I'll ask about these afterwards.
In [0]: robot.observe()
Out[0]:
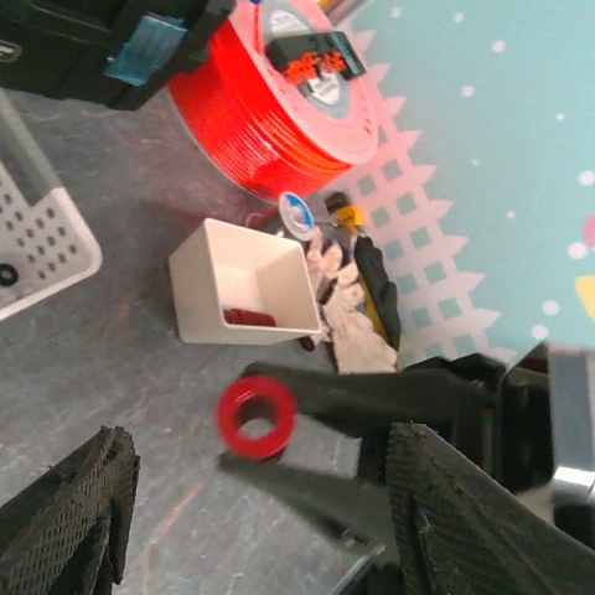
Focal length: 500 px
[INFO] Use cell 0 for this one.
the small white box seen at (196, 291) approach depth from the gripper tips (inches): 14.1
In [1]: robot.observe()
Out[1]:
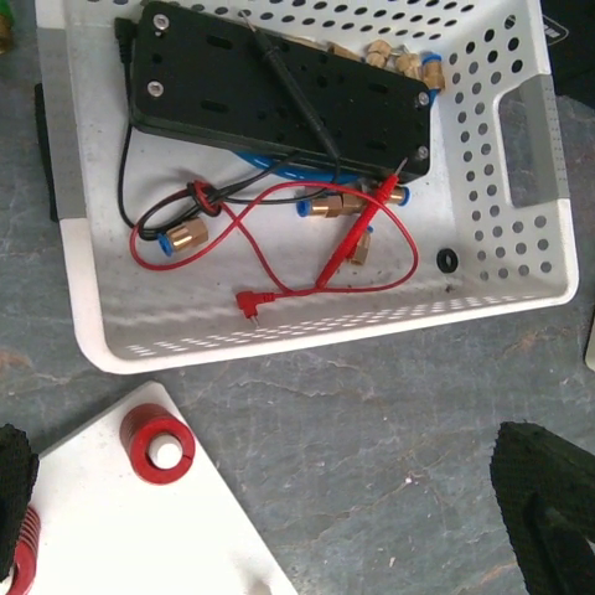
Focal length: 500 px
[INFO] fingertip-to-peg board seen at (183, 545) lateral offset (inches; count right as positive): -2.0
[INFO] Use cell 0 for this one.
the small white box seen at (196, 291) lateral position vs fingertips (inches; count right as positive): -3.0
